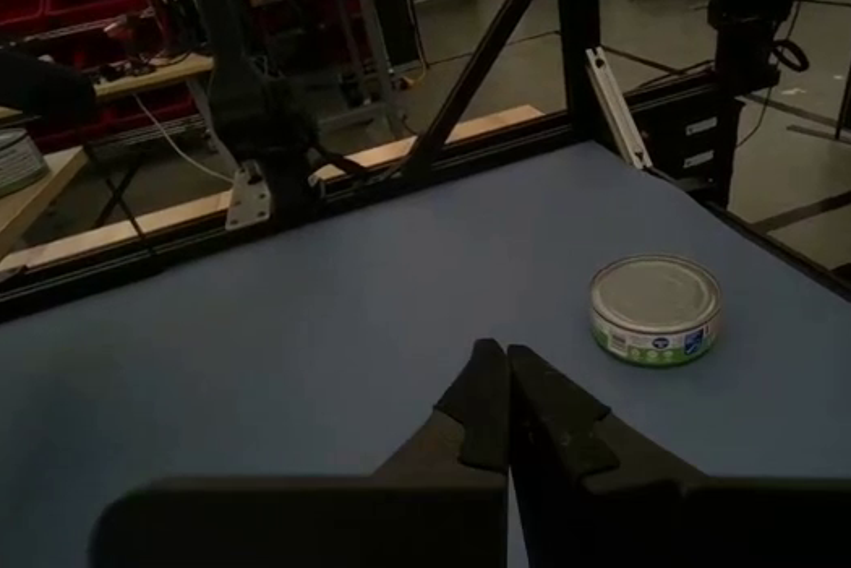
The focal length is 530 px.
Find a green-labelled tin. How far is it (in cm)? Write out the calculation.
Position in the image: (655, 299)
Edge pixels: (592, 310), (720, 310)
Apparent size = 720 - 592 = 128 px
Actual size ~ 7.9 cm
Distance from the camera = focal length * actual size / apparent size = 530 * 7.9 / 128 = 32.7 cm
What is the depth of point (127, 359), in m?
0.46
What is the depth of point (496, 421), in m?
0.07
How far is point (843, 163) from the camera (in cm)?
219.1
